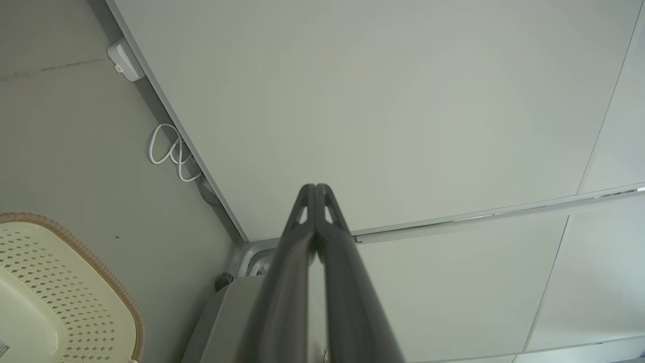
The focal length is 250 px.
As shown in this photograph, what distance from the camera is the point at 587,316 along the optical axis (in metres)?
1.07

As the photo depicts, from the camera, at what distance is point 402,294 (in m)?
1.04

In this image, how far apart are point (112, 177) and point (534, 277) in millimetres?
1438

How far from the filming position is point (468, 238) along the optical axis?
0.87 m

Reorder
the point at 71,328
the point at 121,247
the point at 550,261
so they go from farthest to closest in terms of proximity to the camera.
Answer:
the point at 550,261 → the point at 121,247 → the point at 71,328

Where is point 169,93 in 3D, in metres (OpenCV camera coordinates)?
(-0.415, -0.218, 0.650)

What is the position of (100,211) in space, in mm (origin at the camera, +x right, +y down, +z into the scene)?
(-472, 79, 501)

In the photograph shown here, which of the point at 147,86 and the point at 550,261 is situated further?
the point at 550,261

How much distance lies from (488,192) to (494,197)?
31 millimetres

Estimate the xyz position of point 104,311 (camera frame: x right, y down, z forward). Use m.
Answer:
(-0.343, 0.214, 0.365)

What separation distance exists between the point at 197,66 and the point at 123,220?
41.0 centimetres

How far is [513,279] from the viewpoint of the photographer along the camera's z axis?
0.95m

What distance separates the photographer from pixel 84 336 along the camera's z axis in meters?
0.38

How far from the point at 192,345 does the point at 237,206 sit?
0.41 metres

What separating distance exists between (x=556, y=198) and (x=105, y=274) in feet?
3.82

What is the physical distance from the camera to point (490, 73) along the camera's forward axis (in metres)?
0.60

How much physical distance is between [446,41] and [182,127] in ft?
2.39

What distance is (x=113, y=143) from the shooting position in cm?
56.0

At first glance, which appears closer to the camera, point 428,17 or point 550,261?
point 428,17

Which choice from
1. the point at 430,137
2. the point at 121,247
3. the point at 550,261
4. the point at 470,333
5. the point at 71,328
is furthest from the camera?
the point at 470,333

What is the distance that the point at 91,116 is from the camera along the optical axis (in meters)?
0.52

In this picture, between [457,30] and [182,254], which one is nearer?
[457,30]

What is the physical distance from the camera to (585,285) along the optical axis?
3.139 ft
